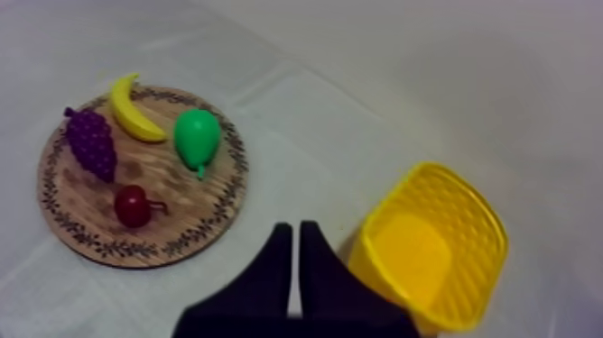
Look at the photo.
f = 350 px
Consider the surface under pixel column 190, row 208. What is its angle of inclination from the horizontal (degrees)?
10 deg.
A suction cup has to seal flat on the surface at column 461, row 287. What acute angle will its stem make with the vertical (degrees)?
74 deg.
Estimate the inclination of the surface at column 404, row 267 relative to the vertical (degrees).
88 deg.
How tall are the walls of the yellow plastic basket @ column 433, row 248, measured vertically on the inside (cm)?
10 cm.
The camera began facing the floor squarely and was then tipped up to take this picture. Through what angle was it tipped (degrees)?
40 deg.
